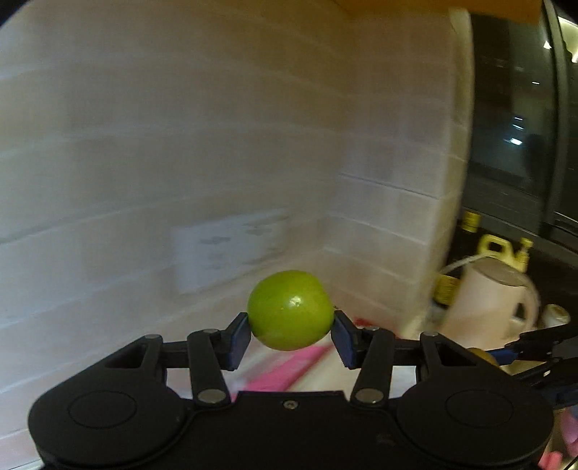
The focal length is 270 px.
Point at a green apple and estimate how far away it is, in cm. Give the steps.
Pixel: (289, 309)
Opposite edges: (250, 325), (327, 296)
Apparent size = √((327 - 250)² + (325 - 296)²) = 82 px
Real size ≈ 4.1 cm
Distance = focal length × real size / apparent size = 270 × 4.1 / 82 = 13.5 cm
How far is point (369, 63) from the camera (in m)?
0.37
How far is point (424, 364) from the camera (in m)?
0.07
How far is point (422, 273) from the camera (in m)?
0.43
